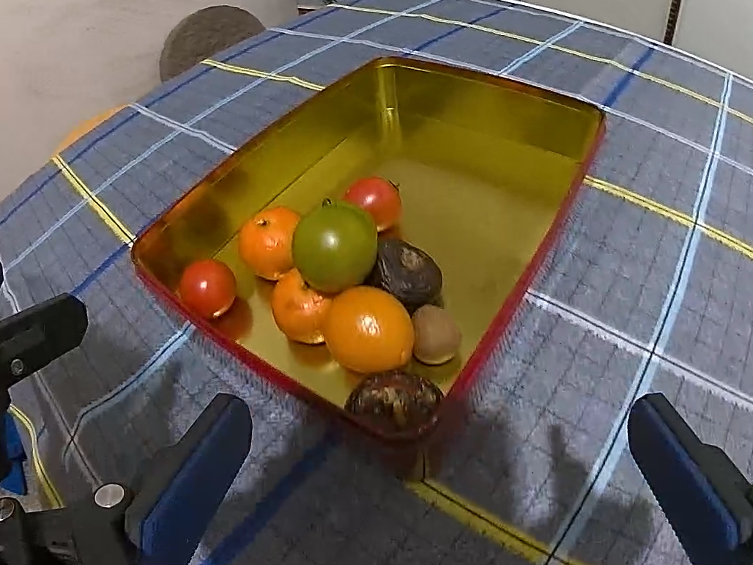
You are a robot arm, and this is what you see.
How must the large green tomato near (334, 242) translate in the camera frame (left/right, up/down, forward/back) to arrive where the dark wrinkled fruit near (407, 272) is?
1) right by 1.1 in; down by 0.5 in; forward by 1.0 in
2) left by 1.1 in; down by 0.5 in; forward by 1.0 in
1)
Based on the image, is the large green tomato near (334, 242) more than 0.8 in across?
1) No
2) Yes
2)
